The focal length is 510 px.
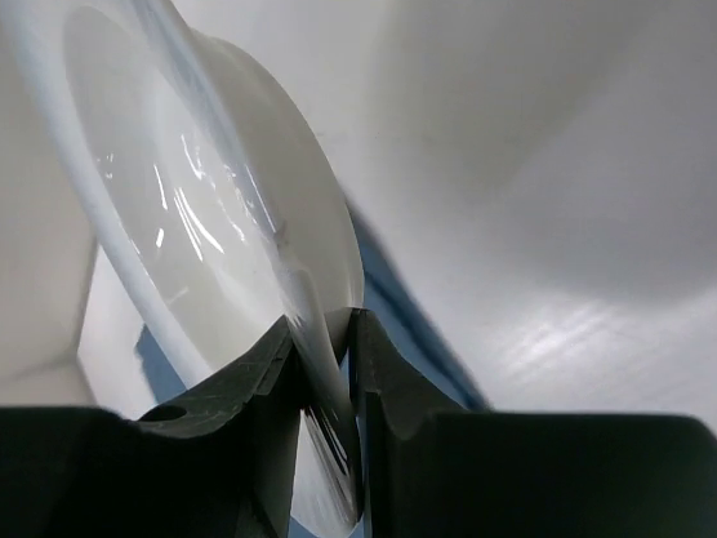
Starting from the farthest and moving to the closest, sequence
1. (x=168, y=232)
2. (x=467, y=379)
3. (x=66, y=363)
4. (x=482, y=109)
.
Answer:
(x=66, y=363), (x=467, y=379), (x=482, y=109), (x=168, y=232)

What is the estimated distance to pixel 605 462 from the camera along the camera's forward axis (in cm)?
3.2

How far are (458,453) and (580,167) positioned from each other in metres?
0.221

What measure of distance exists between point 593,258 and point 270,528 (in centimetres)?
19.9

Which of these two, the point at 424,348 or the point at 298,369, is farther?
the point at 424,348

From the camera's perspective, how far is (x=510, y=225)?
0.255 m

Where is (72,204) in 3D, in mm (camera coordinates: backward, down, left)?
(-663, -86, 381)

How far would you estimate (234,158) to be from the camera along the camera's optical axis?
0.355ft

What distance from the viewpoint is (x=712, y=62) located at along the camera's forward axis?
184mm

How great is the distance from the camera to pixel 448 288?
0.292m

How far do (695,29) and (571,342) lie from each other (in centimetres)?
14.1

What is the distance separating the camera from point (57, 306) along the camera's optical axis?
0.811 m

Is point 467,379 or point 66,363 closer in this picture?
point 467,379

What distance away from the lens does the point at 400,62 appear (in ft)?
0.915

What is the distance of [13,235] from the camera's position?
0.639 metres

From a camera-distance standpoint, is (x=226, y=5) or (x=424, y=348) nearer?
(x=424, y=348)

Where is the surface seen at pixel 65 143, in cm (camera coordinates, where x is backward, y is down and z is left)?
(-20.8, -5.3, 12.3)

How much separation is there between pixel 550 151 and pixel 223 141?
17.3 centimetres

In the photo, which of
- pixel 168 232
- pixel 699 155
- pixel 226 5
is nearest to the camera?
pixel 699 155

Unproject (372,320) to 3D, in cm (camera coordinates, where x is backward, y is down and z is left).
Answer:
(-13.3, 1.3, -0.3)

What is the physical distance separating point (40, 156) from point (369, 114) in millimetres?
464

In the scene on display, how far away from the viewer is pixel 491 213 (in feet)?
0.856

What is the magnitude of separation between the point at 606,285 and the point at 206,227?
0.178 metres
